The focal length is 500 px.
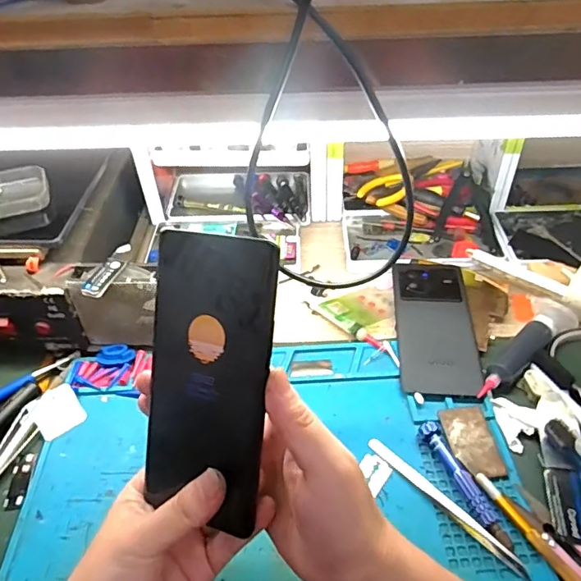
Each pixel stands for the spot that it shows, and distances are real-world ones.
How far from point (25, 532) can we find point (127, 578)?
157mm

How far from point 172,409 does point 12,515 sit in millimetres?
195

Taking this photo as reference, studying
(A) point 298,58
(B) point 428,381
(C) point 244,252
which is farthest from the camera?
(B) point 428,381

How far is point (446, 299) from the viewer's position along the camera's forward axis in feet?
1.654

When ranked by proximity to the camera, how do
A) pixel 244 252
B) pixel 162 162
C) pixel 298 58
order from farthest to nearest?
pixel 162 162 → pixel 298 58 → pixel 244 252

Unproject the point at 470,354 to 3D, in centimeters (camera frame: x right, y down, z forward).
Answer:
(16.6, 5.9, 46.1)

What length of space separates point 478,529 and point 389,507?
0.062m

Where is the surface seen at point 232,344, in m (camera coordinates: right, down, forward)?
(-0.031, 0.029, 0.268)

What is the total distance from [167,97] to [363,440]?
297mm

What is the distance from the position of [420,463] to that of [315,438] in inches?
6.95

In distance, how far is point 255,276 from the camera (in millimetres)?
261

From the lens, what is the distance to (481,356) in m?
0.465

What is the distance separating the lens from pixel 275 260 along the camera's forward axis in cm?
25.8

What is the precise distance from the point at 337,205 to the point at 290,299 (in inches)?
6.26

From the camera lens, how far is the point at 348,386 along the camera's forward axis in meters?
0.449

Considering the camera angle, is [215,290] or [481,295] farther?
[481,295]

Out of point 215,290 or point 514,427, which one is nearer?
point 215,290

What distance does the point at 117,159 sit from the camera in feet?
1.827

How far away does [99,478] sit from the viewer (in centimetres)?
39.3

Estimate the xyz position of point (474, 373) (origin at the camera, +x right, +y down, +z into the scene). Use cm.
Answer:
(16.4, 7.4, 44.4)

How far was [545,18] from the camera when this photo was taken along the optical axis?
283mm

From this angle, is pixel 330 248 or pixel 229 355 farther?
pixel 330 248

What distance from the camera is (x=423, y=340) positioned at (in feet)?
1.556
